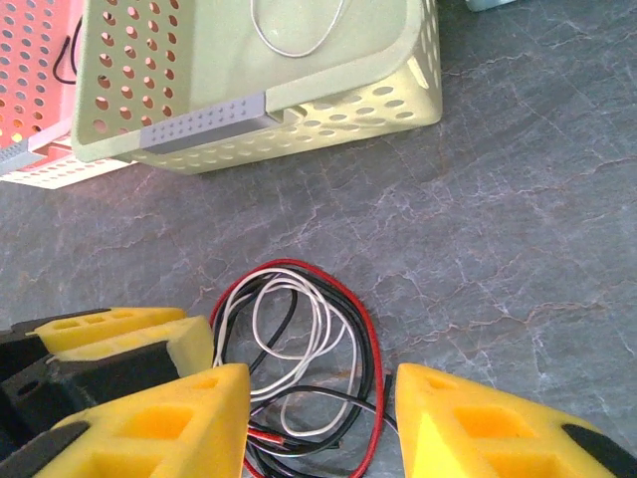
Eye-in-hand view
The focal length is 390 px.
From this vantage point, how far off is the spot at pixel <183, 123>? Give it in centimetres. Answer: The spot at pixel <183, 123> sits about 18.2 cm away.
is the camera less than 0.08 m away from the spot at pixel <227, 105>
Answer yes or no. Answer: No.
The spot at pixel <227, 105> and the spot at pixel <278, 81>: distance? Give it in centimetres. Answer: It's about 10.6 cm.
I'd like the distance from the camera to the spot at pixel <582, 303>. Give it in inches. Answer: 6.5 in.
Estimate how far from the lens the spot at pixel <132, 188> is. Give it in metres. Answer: Close to 0.336 m.
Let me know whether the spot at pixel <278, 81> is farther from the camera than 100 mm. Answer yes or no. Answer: Yes.
